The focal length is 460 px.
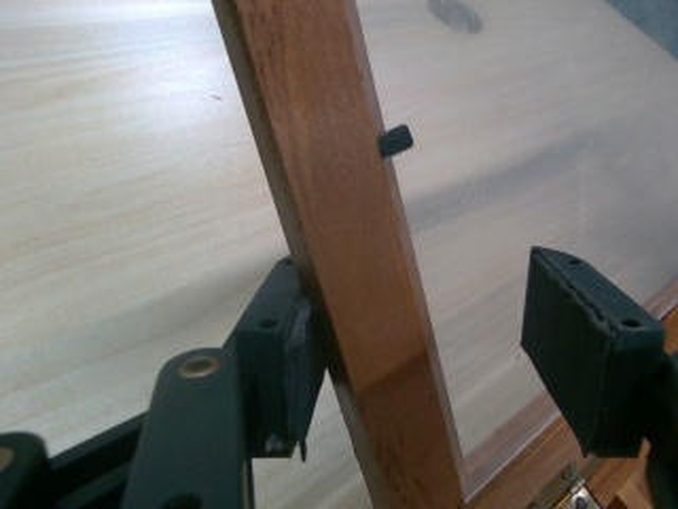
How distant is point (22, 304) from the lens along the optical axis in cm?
16.4

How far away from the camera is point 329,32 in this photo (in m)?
0.07

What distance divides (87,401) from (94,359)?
1.4 cm

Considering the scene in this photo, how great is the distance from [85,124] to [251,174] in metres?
0.07

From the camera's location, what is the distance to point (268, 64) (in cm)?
7.1

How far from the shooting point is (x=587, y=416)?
7.2cm

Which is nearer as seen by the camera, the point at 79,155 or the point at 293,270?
the point at 293,270

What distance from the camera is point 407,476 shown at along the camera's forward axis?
9.1 cm

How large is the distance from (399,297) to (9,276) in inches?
5.86

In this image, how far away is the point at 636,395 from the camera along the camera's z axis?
66 millimetres

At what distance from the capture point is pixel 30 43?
230 millimetres

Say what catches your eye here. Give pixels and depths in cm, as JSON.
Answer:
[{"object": "small dark clip", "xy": [395, 143], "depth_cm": 8.0}]

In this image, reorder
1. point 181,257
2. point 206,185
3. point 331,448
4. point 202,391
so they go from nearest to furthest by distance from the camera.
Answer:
point 202,391 → point 331,448 → point 181,257 → point 206,185

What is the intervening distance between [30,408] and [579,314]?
15.7 centimetres

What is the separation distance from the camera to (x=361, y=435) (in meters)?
0.09

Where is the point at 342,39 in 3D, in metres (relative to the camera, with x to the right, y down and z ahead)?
(0.001, -0.035, 0.075)

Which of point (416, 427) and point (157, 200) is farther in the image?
point (157, 200)

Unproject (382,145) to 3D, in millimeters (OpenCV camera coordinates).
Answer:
(8, -19, 81)
